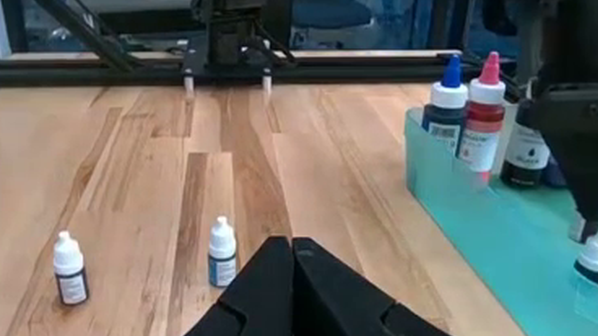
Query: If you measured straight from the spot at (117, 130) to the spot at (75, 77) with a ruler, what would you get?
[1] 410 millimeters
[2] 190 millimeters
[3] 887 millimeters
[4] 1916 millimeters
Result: 2
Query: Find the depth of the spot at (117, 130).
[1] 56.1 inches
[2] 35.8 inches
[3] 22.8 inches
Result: 3
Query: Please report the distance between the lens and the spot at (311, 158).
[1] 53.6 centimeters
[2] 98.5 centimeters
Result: 1
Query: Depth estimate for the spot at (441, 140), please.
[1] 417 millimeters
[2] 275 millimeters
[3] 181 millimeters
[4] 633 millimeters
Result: 1
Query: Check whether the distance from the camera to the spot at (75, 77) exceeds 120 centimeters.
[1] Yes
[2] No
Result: 2
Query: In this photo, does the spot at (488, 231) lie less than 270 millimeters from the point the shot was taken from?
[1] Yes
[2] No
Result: 2
